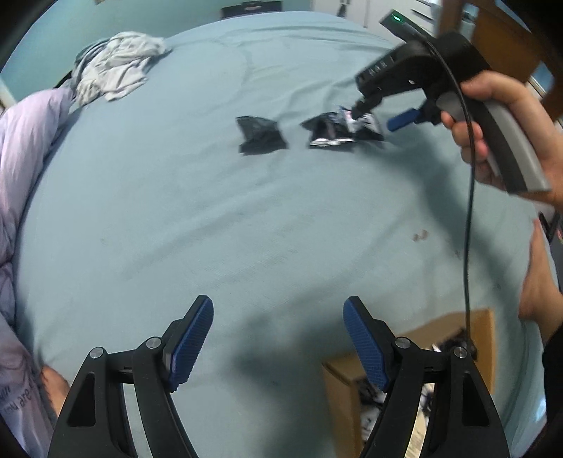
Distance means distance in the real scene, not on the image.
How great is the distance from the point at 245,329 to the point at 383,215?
188 mm

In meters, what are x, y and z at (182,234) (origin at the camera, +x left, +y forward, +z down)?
(0.103, 0.220, -0.005)

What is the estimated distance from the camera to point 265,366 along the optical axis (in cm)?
18.0

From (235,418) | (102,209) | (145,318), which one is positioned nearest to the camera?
(235,418)

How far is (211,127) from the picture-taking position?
26.7 centimetres

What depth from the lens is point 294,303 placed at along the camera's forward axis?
0.199 meters

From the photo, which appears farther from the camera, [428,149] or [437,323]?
[428,149]

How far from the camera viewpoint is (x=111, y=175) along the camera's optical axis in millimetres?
249

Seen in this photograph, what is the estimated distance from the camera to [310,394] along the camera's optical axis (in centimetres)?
17.0

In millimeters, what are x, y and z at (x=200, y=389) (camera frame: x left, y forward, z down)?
(79, 171, 150)

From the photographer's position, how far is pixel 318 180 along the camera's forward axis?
0.238m

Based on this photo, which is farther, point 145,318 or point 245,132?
point 245,132

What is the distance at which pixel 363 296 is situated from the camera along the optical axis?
0.199 metres

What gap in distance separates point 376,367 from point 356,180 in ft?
0.704

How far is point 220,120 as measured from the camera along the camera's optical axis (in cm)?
27.1

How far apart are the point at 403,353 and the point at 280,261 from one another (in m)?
0.155

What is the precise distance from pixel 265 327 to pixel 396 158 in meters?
0.263

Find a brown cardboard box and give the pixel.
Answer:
[341,395]
